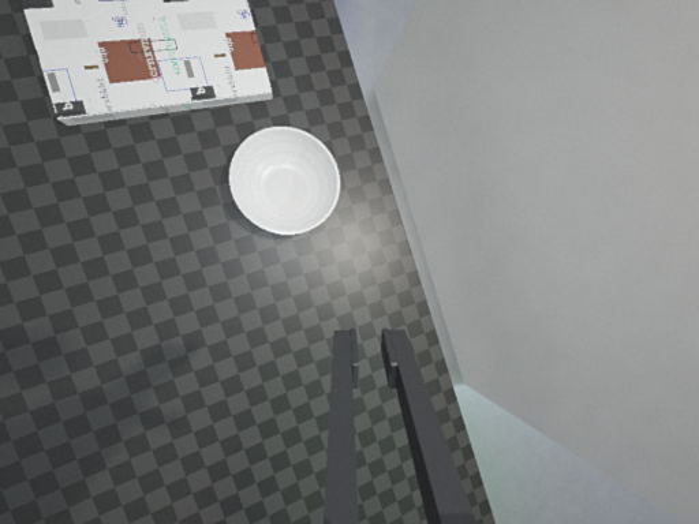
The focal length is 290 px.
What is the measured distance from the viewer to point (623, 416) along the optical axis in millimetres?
588

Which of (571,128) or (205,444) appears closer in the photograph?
(205,444)

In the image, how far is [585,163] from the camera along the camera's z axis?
1.658 feet

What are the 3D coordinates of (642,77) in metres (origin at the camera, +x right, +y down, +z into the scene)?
(0.412, -0.260, 0.403)

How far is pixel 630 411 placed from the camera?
571mm

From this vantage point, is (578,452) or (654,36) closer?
(654,36)

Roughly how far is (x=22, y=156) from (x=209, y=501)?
0.48 m

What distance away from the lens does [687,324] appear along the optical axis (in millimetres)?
443

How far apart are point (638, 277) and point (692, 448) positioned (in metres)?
0.31

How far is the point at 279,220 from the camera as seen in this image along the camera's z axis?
391 millimetres

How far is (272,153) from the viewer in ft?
1.28

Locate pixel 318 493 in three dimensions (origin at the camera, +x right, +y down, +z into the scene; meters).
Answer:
(-0.044, 0.331, 0.411)

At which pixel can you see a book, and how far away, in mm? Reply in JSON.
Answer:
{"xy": [145, 56], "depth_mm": 354}

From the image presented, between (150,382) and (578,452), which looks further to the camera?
(578,452)

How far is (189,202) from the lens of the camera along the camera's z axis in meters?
0.38

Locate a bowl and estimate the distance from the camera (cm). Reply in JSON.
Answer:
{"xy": [284, 180], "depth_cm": 40.3}

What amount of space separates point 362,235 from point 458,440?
365mm

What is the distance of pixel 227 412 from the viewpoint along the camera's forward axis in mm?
384

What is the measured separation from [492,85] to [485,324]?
670mm
